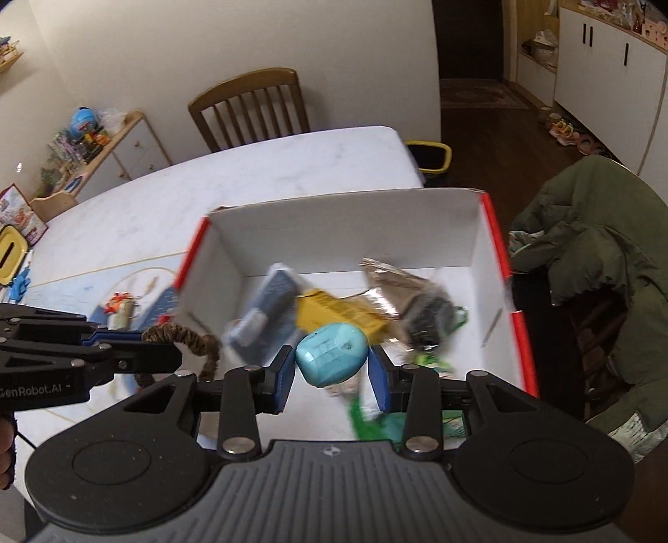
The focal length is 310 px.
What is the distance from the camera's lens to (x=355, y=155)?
0.503 meters

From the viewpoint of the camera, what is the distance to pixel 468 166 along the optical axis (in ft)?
5.169

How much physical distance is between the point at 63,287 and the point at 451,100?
2.634 meters

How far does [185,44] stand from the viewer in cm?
87.6

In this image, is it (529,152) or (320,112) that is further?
(529,152)

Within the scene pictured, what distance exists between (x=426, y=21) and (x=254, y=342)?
4.096 feet

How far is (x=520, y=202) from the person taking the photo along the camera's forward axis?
1.348 metres

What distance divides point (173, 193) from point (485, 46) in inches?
114.43

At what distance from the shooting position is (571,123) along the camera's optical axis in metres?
1.508

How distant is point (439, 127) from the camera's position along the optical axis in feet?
4.038

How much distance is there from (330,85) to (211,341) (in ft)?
3.997

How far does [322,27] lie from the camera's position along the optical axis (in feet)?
2.899

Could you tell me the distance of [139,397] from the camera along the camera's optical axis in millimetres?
71

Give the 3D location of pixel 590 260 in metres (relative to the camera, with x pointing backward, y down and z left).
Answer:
(-0.407, -0.032, -0.455)

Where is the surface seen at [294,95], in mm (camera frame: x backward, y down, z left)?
(-988, -662, 132)

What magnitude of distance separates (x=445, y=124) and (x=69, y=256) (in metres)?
2.201

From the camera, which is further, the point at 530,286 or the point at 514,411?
the point at 530,286

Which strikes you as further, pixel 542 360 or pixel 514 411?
pixel 542 360

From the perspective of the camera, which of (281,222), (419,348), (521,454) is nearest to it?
(521,454)

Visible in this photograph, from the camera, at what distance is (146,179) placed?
2.166ft

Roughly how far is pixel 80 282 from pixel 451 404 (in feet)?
2.229

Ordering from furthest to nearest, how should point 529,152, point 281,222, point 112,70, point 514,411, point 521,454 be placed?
point 529,152, point 112,70, point 281,222, point 514,411, point 521,454

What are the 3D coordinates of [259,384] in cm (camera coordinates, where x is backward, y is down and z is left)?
(-9.5, 3.4, 2.3)
